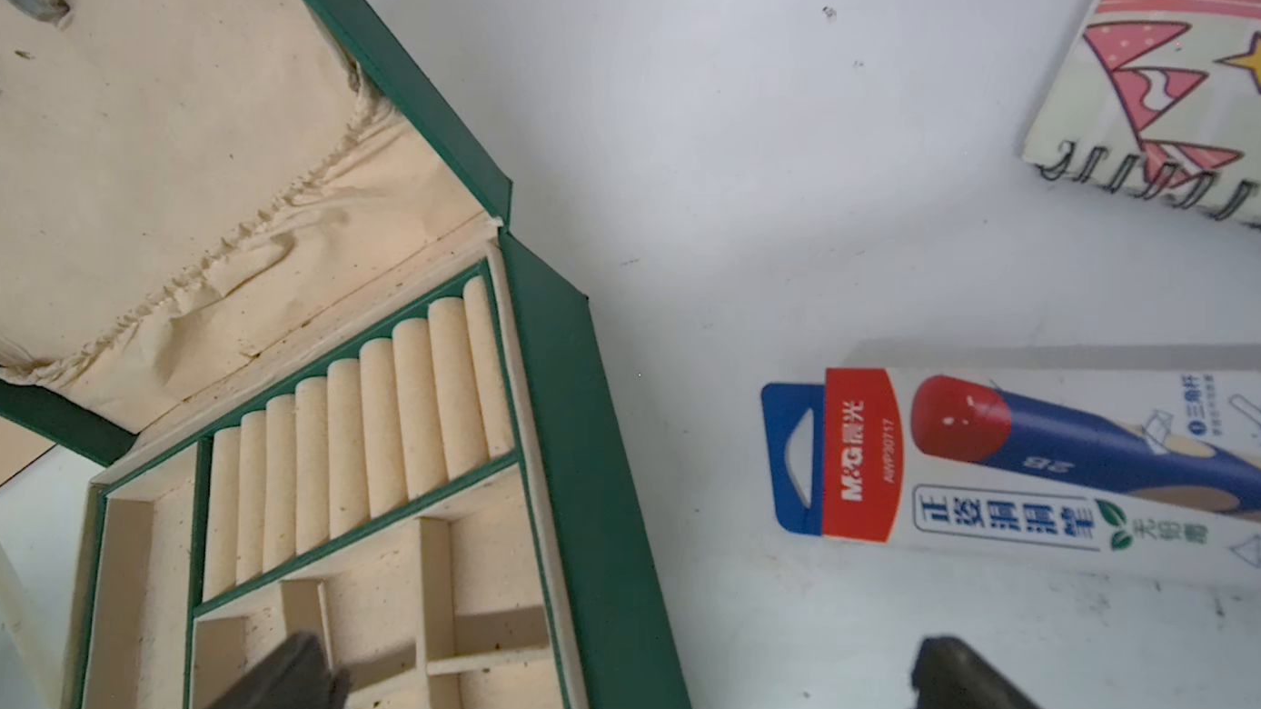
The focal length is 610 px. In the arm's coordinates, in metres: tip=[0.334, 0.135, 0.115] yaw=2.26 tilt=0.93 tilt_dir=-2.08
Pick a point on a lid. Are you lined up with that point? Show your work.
Lid: pixel (62, 131)
Where the gripper would land, going straight down: (772, 628)
Gap right in the image ≈ -0.189 m
Gap up in the image ≈ 0.139 m
Image right, in the arm's axes = (cos(yaw), sin(yaw)) = (cos(2.26), sin(2.26)) = (-0.636, 0.772)
Image up, in the arm's axes = (-sin(yaw), cos(yaw)) = (-0.772, -0.636)
Move = gap right · image right + gap up · image up = -0.189 · (-0.636, 0.772) + 0.139 · (-0.772, -0.636) = (0.013, -0.234) m
Goal = tip + move = (0.334, 0.135) + (0.013, -0.234) = (0.347, -0.099) m
Distance to move = √(0.013² + (-0.234)²) = 0.234 m
Lined up (within 0.02 m)? 0.234 ≥ 0.02, so no
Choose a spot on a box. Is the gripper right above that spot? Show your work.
Box: pixel (146, 188)
Where the gripper would land, going straight down: (772, 628)
Gap right in the image ≈ -0.184 m
Gap up in the image ≈ 0.131 m
Image right, in the arm's axes = (cos(yaw), sin(yaw)) = (cos(2.26), sin(2.26)) = (-0.636, 0.772)
Image up, in the arm's axes = (-sin(yaw), cos(yaw)) = (-0.772, -0.636)
Move = gap right · image right + gap up · image up = -0.184 · (-0.636, 0.772) + 0.131 · (-0.772, -0.636) = (0.016, -0.225) m
Goal = tip + move = (0.334, 0.135) + (0.016, -0.225) = (0.350, -0.090) m
Distance to move = √(0.016² + (-0.225)²) = 0.226 m
Lined up (within 0.02 m)? 0.226 ≥ 0.02, so no
